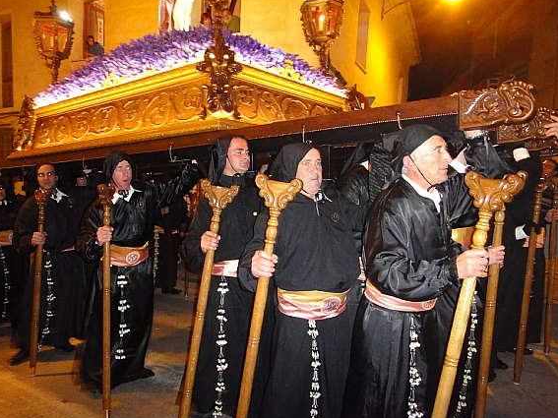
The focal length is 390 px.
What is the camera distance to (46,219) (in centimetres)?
502

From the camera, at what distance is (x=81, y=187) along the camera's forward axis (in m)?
6.01

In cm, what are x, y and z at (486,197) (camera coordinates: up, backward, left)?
(6, -202, -107)

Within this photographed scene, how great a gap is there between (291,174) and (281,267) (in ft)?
2.06

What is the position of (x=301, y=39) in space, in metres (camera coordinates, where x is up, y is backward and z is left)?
(3.28, -7.59, -0.44)

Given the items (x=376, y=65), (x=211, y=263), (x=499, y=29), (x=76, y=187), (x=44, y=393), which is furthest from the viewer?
(x=499, y=29)

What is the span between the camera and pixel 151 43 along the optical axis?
19.1ft

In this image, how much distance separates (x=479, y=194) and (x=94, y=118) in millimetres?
6089

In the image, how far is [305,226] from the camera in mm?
2635

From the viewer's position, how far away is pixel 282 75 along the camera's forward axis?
5.49 m

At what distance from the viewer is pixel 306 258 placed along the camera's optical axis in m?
2.58

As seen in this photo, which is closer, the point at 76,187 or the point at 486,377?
the point at 486,377

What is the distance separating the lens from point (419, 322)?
2.41m

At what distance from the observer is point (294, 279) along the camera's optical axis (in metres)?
2.56

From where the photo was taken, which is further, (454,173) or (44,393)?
(44,393)

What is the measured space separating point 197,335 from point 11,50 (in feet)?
59.4

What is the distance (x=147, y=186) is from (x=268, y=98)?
199 cm

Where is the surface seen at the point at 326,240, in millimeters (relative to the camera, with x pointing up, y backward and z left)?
(-212, -2638, -318)

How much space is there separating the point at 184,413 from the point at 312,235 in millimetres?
1511

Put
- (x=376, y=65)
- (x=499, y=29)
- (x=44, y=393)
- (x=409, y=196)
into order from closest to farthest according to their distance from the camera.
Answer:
(x=409, y=196)
(x=44, y=393)
(x=376, y=65)
(x=499, y=29)

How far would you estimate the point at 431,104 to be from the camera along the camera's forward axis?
2628 millimetres

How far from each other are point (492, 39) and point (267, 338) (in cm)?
2257
